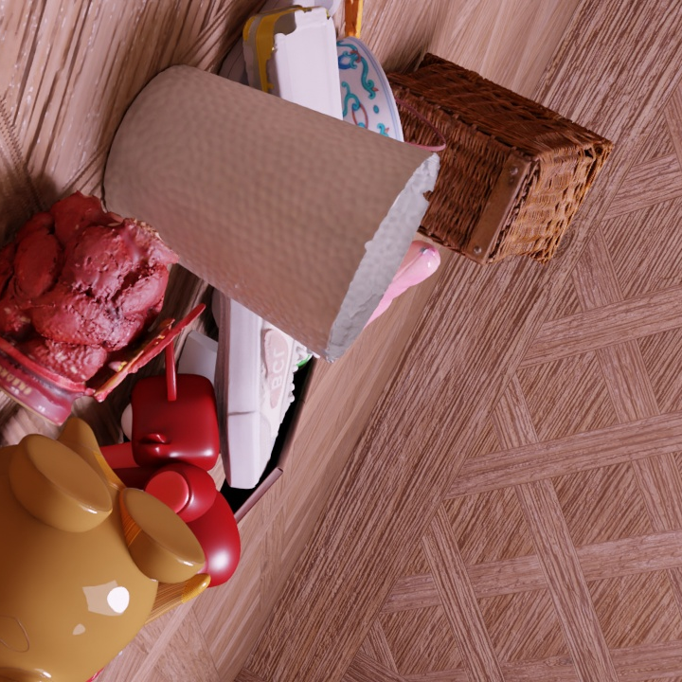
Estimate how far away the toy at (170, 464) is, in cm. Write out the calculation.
Edge pixels: (168, 346), (217, 585)
Real size ≈ 19.0 cm
Size in pixels = √((217 - 168)² + (585 - 346)²) = 244 px
Focal length ≈ 870 px
Distance = focal length × real size / size in pixels = 870 × 19.0 / 244 = 67.7 cm
